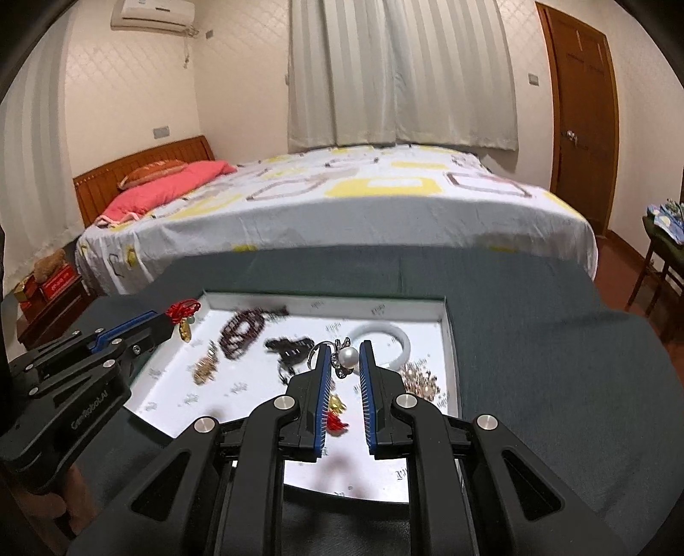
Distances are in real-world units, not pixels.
how far apart the spot at (234,307) and the spot at (357,154)
Spell it out. -> forty-eight inches
How far away from the viewer does the spot at (242,264) sit? Spell it out. -> twenty inches
please estimate depth for the spot at (284,106)
Spell it out. -> sixty-three inches
Tell me which of the spot at (357,154) and the spot at (330,237) is more distant from the lens. -> the spot at (357,154)
How far is the spot at (564,353) from where the picture was taken? Spell it out. -> eight inches
What's the range from the camera to the spot at (201,145)? Spell it out. -> seventy inches
